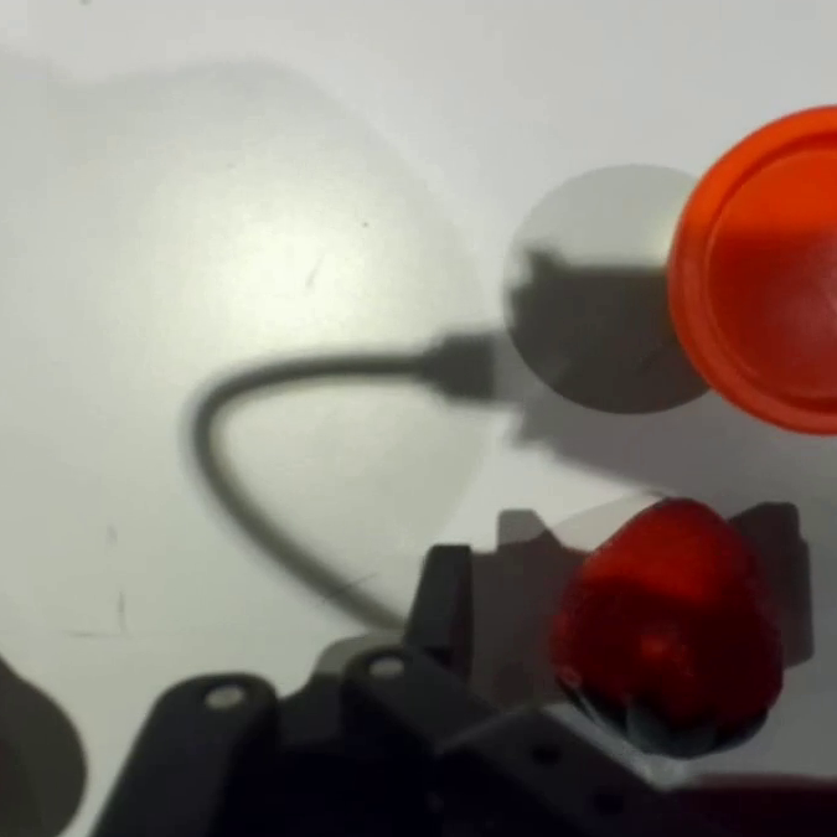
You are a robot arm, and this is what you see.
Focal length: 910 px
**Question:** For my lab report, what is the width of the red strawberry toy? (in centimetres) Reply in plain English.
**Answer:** The red strawberry toy: about 5 cm.

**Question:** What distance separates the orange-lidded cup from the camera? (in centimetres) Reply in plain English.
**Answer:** 15 cm.

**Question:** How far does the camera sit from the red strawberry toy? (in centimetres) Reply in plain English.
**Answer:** Estimated at 17 cm.

